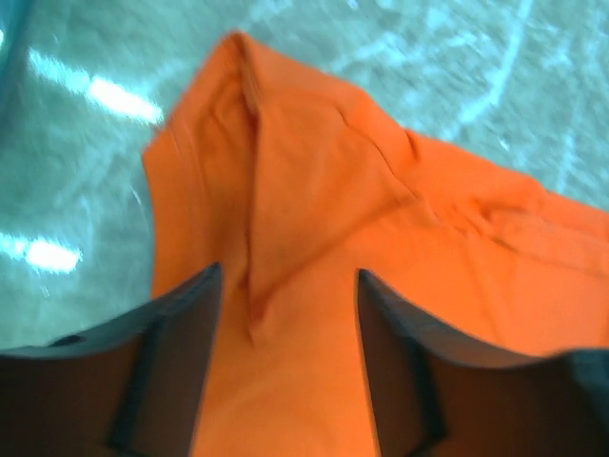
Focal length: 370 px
| the spot at (324, 180) depth value | 23.8 cm. |
| the spot at (291, 325) depth value | 26.0 cm. |
| the spot at (198, 399) depth value | 11.9 cm. |
| the spot at (419, 111) depth value | 27.3 cm. |
| the spot at (452, 350) depth value | 7.0 cm. |
